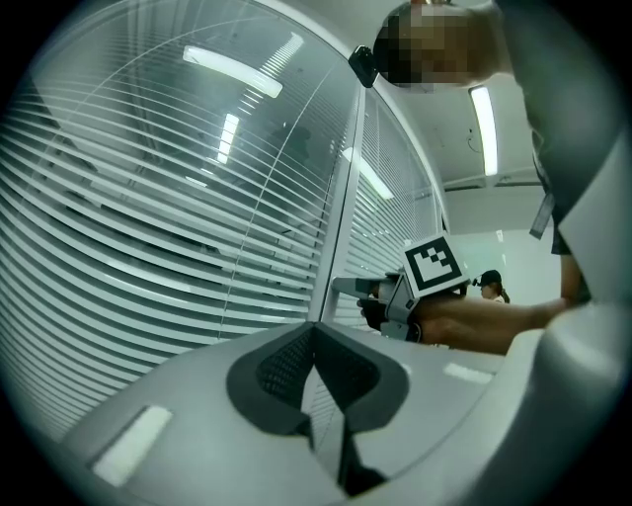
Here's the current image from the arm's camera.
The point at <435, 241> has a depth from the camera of 14.7 cm.
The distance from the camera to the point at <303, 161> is 28.7 cm.
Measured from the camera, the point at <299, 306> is 26.1 cm away.
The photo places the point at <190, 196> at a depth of 16.1 cm.
